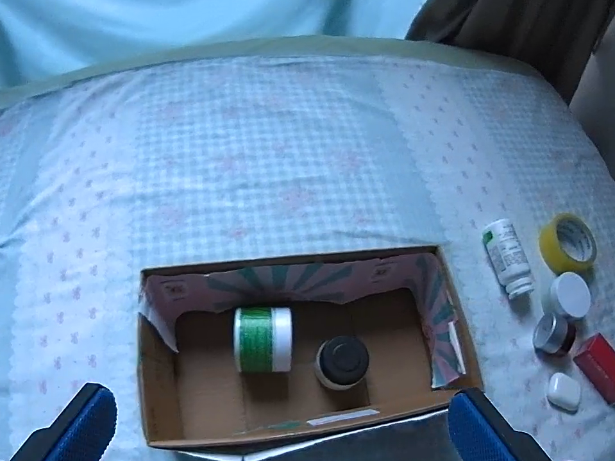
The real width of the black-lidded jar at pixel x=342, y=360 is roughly 5.3cm.
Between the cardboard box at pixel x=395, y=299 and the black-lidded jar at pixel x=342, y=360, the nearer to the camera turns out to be the black-lidded jar.
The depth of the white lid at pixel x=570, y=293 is 42.0cm.
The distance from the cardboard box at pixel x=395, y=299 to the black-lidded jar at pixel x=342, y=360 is 11.8cm.
